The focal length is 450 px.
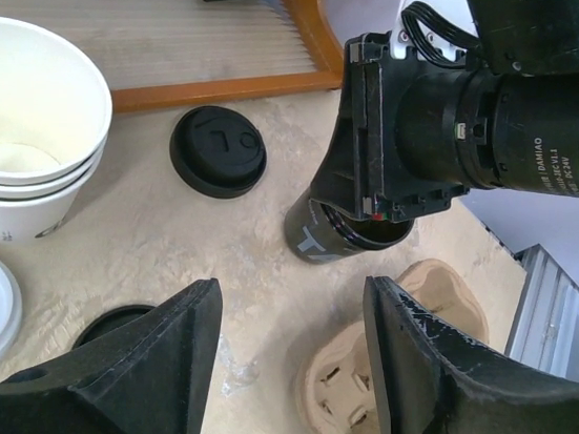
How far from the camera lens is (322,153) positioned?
1.624 ft

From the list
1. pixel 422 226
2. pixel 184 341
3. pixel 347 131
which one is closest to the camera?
pixel 184 341

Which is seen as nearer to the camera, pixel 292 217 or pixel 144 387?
pixel 144 387

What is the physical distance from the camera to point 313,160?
1.595 feet

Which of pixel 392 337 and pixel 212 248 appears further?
pixel 212 248

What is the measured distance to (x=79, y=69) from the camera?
0.246 meters

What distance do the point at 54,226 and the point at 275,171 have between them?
0.686 ft

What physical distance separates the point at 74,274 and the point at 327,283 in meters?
0.218

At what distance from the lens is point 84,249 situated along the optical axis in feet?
1.140

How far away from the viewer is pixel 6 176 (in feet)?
0.684

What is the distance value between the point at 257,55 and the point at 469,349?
0.469 metres

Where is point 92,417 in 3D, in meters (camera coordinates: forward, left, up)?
(0.066, 0.028, -0.029)

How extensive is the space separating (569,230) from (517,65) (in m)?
0.524

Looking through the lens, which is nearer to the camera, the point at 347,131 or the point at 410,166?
the point at 410,166

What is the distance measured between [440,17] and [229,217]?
25.5 centimetres

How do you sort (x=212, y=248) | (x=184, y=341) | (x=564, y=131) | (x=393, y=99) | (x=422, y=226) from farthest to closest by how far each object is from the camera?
(x=422, y=226)
(x=212, y=248)
(x=393, y=99)
(x=564, y=131)
(x=184, y=341)

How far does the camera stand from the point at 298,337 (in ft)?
1.319

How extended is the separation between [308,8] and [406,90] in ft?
1.157

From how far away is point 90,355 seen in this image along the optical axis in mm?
86

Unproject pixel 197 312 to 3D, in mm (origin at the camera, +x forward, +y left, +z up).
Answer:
(116, 23, -24)

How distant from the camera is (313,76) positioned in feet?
1.636

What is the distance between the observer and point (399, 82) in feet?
0.726

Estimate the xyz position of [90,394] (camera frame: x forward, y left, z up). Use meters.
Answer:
(0.066, 0.028, -0.025)
